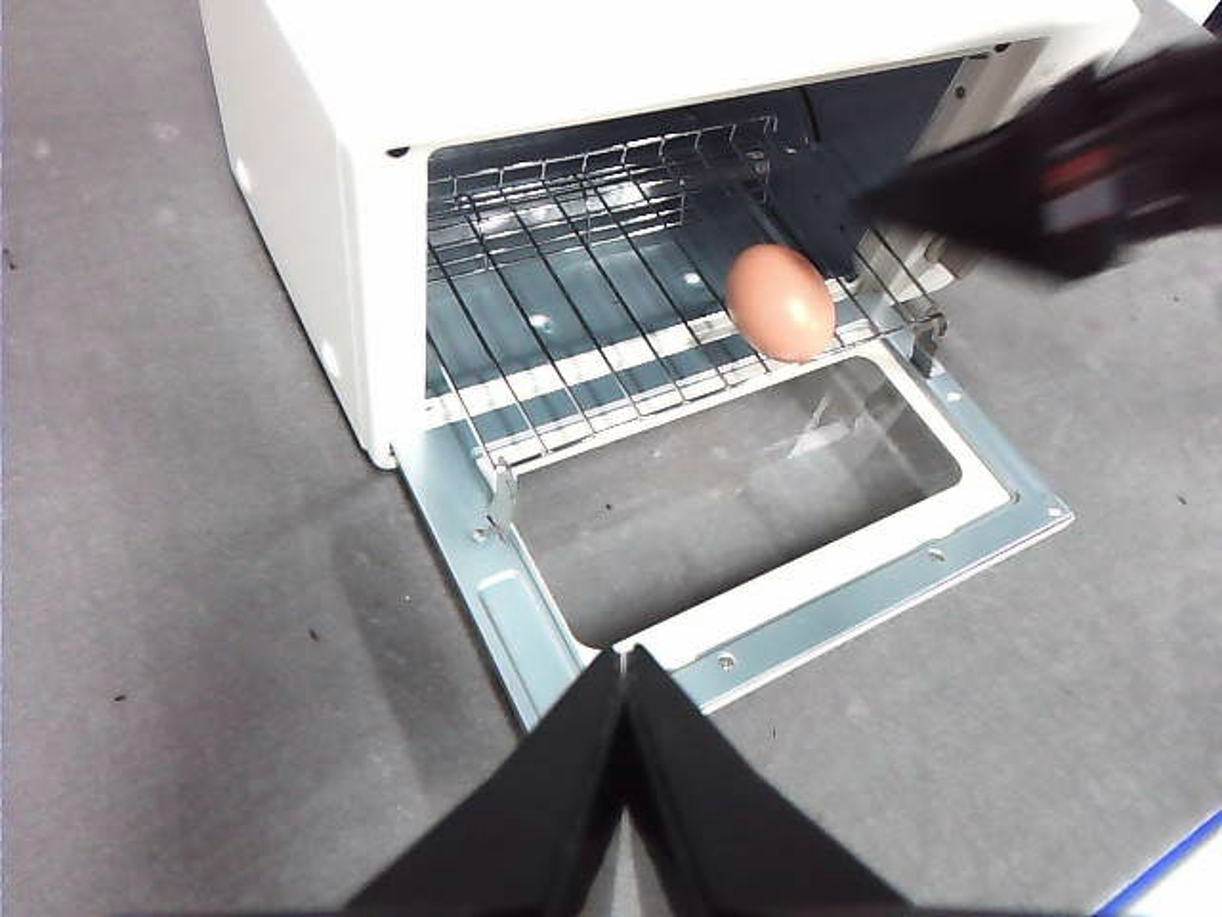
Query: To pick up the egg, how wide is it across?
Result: 4.5 centimetres
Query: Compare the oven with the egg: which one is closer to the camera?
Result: The egg
